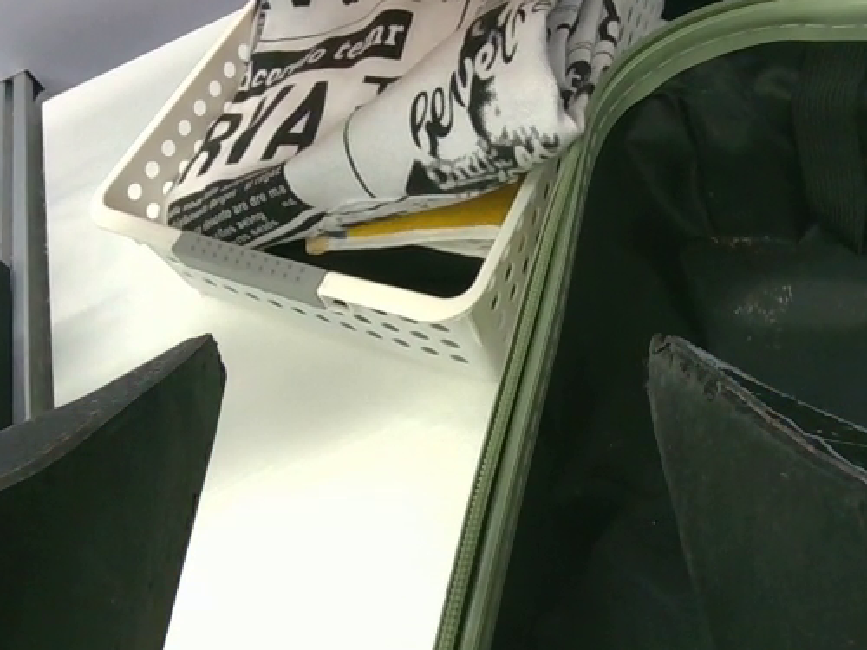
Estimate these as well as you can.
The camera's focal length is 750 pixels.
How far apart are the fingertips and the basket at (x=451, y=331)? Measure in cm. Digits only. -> 14.9
